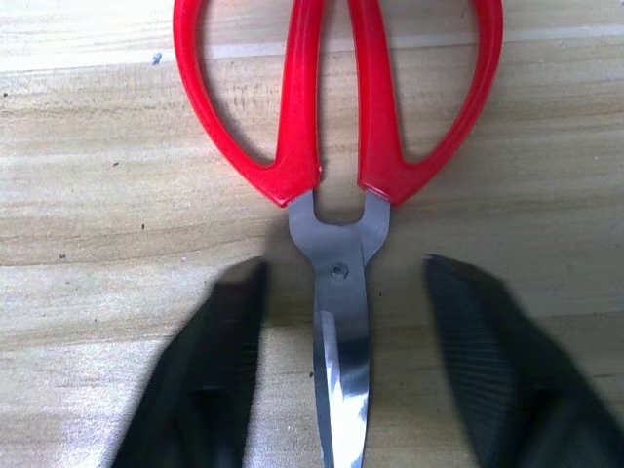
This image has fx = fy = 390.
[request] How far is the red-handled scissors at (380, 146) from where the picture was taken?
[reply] About 0.103m.
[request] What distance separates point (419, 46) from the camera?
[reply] About 0.110m.
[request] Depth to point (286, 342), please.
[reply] About 0.102m.
